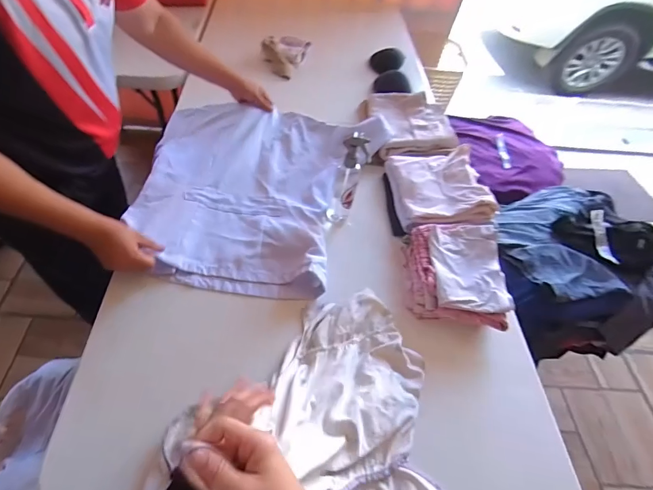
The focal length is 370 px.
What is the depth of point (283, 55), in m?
1.183
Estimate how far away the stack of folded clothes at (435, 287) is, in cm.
68.4
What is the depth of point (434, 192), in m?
0.774
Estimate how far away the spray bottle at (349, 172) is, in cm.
74.0
